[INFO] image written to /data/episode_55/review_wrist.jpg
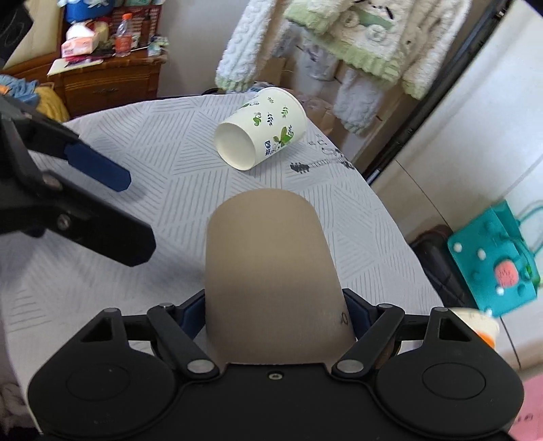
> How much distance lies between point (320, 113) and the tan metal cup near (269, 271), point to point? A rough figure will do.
About 0.92 m.
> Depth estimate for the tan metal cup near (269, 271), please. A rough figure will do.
About 0.11 m.
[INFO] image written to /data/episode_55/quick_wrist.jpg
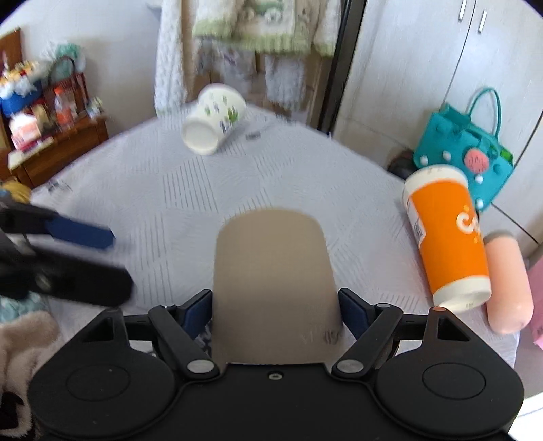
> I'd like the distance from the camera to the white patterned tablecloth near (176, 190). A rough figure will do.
About 0.25 m.
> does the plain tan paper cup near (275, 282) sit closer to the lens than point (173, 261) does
Yes.
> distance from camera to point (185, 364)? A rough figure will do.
About 0.05 m.
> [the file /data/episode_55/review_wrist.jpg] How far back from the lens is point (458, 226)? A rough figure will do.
About 0.69 m.
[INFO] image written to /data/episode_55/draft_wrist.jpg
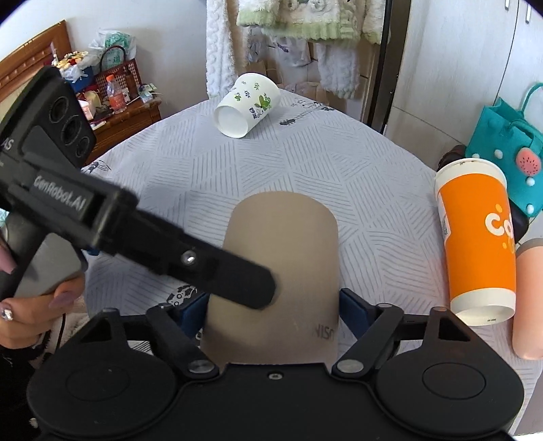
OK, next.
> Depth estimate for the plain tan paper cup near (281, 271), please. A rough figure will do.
About 0.11 m.
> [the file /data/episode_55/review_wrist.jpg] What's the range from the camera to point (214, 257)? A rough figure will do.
About 0.12 m.
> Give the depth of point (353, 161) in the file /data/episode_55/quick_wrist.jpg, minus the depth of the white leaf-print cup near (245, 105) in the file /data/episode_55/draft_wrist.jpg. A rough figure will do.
0.06 m.
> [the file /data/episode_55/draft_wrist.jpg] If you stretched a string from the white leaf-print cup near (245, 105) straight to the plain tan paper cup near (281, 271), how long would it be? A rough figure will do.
About 0.24 m.
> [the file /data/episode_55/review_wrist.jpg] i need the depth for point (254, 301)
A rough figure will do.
About 0.10 m.
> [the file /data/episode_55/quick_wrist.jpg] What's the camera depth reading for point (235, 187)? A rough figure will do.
About 0.26 m.
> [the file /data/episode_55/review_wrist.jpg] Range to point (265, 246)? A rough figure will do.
About 0.12 m.
